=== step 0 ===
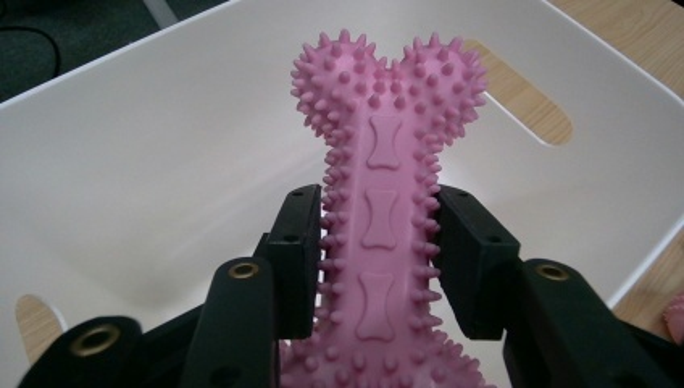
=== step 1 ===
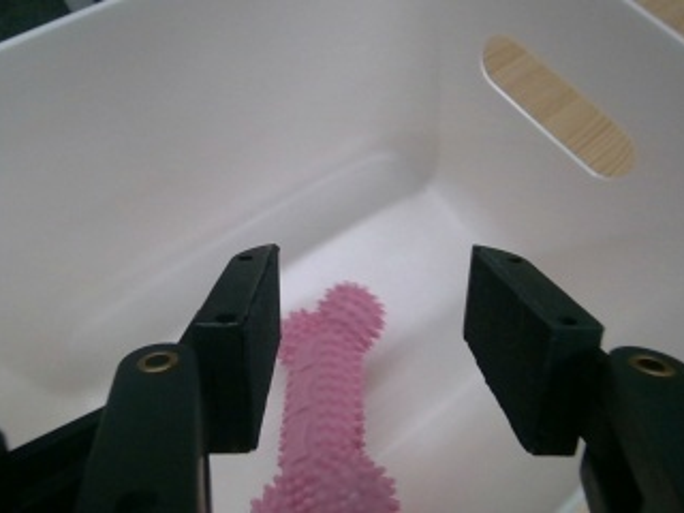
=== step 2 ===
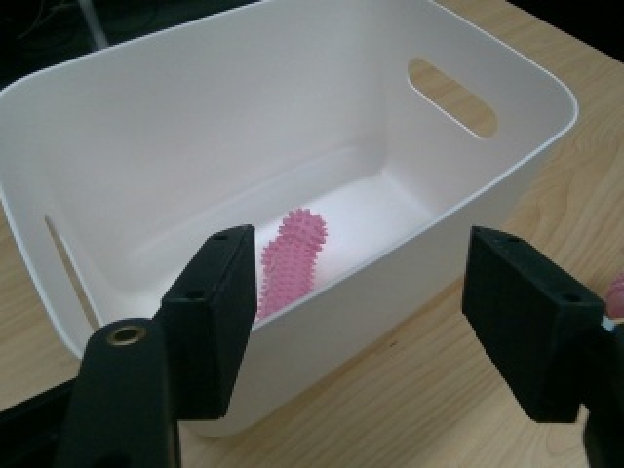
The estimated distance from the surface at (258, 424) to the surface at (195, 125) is 20 cm.
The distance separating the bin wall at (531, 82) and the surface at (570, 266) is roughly 17 cm.
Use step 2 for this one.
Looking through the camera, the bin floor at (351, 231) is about 34 cm away.
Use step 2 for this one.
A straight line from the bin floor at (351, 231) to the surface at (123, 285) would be 17 cm long.
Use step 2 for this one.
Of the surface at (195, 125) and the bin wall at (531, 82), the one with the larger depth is the surface at (195, 125).
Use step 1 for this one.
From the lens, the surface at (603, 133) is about 33 cm away.
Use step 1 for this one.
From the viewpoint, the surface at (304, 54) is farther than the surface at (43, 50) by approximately 8 cm.
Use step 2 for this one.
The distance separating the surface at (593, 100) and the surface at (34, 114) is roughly 52 cm.
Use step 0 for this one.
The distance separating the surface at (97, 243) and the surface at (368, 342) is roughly 19 cm.
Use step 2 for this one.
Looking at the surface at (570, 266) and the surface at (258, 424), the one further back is the surface at (570, 266).
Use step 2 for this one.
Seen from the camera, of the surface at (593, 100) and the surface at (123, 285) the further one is the surface at (593, 100).
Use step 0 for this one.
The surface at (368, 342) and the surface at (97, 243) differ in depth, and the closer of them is the surface at (368, 342).
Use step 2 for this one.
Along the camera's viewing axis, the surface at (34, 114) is 22 cm out.
